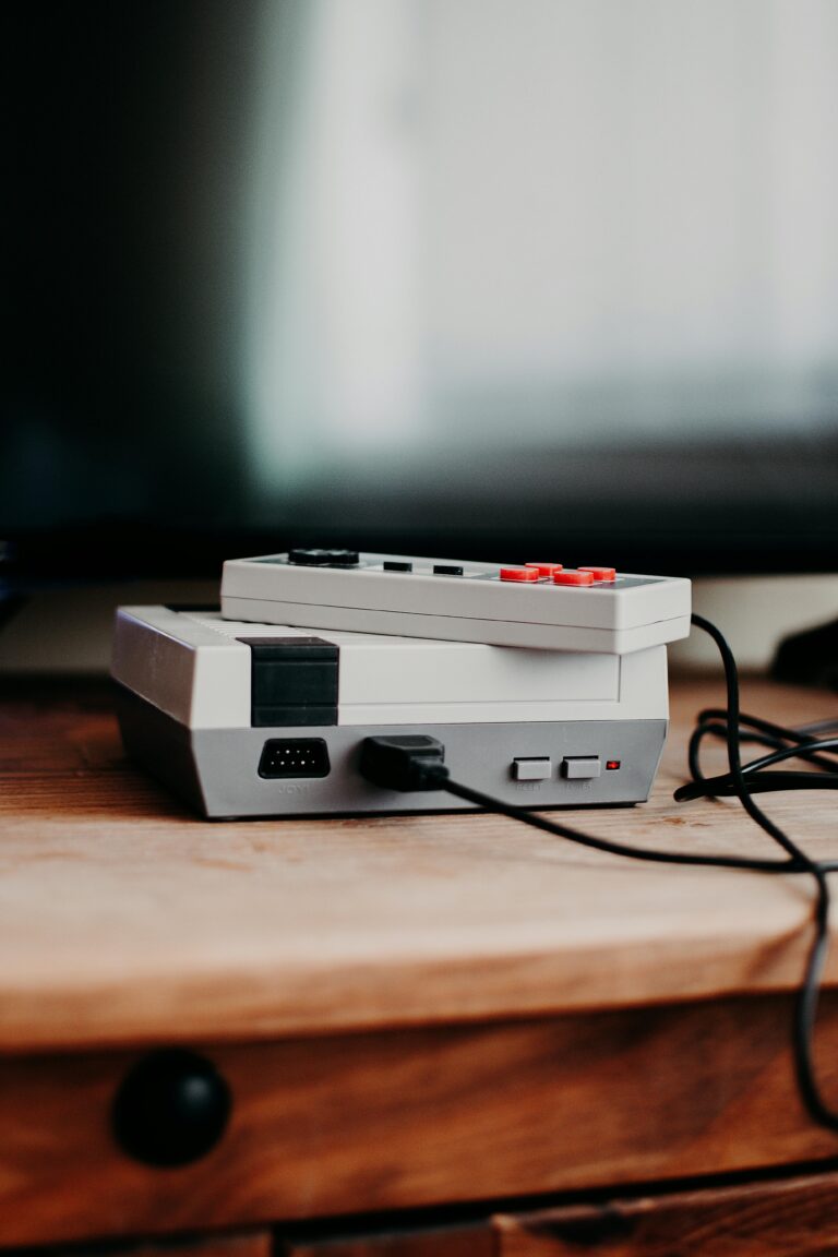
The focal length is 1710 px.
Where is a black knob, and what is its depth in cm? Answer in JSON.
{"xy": [171, 1108], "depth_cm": 37.3}
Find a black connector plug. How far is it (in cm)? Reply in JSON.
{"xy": [404, 762], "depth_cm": 45.2}
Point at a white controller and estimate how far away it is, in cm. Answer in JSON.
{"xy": [458, 598], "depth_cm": 48.3}
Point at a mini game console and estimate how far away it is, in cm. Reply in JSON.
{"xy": [364, 687], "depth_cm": 46.3}
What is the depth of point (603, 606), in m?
0.462
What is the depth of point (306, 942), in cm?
37.4
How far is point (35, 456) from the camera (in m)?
0.641
